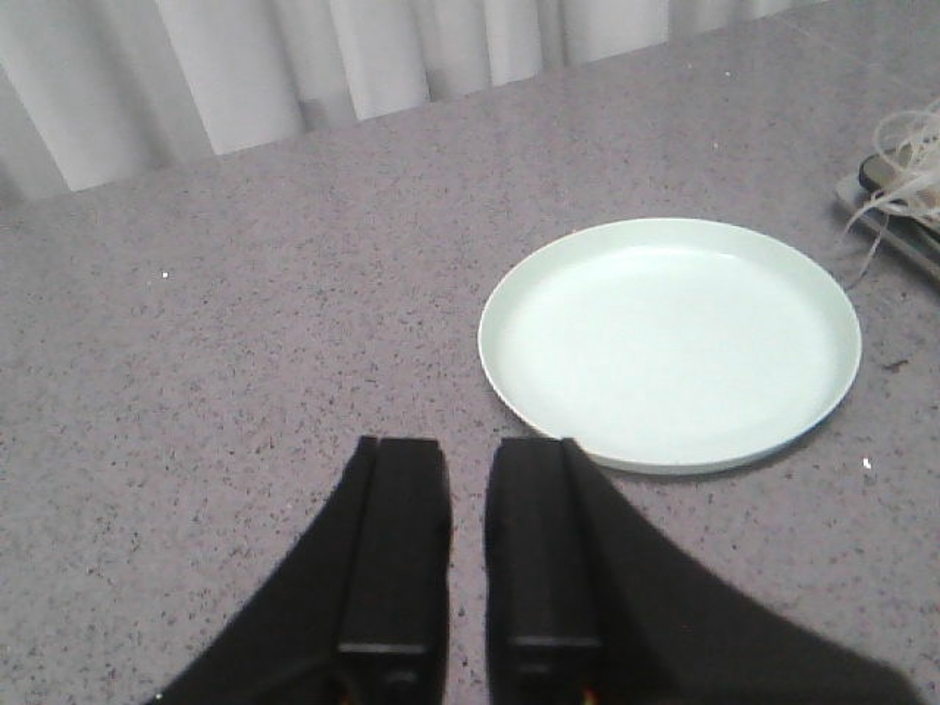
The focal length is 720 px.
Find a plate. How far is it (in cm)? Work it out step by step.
Position in the image: (683, 345)
Endpoints: (479, 346), (861, 346)
Size in pixels = 861 - 479 = 382 px
Real size ≈ 17.9 cm
Depth = focal length · real size / size in pixels = 720 · 17.9 / 382 = 33.7 cm
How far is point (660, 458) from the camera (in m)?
0.30
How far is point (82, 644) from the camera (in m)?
0.30
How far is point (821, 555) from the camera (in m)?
0.28
